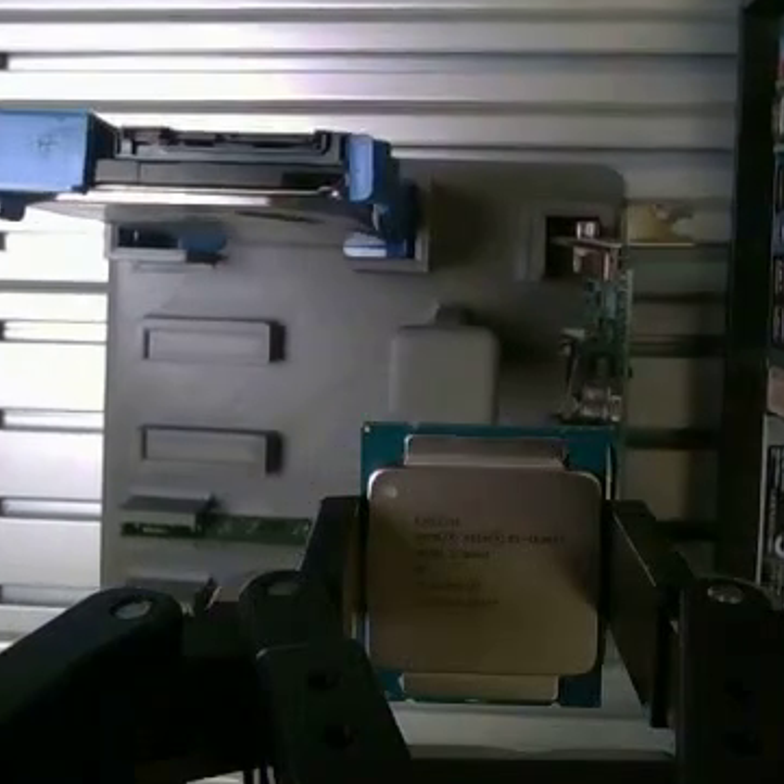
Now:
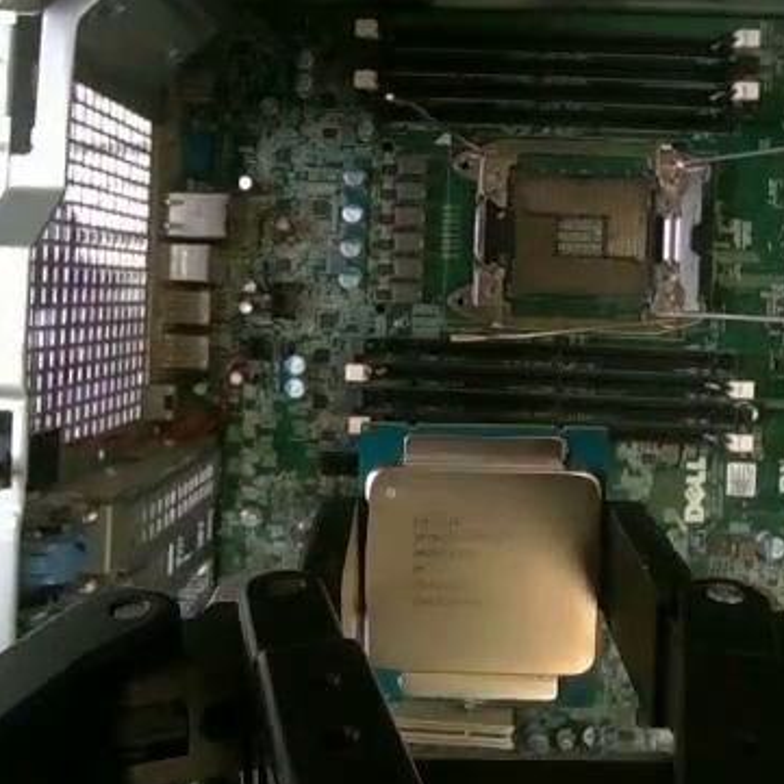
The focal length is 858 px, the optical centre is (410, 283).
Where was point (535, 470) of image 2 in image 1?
moved
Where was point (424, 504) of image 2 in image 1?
moved
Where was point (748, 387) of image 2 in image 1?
out of view
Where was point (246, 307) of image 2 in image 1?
out of view
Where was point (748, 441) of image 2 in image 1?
out of view
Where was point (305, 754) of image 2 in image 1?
on the gripper
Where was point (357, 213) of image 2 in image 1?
out of view
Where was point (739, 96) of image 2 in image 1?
out of view
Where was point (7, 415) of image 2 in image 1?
out of view
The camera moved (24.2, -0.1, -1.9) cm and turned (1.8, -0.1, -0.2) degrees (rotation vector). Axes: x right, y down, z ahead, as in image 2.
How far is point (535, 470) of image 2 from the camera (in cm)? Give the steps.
Same point in image 1: it moved, so can't triangulate
Depth by eye ~ 13.7 cm
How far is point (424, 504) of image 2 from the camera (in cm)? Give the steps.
Same point in image 1: it moved, so can't triangulate
Depth by eye ~ 13.7 cm
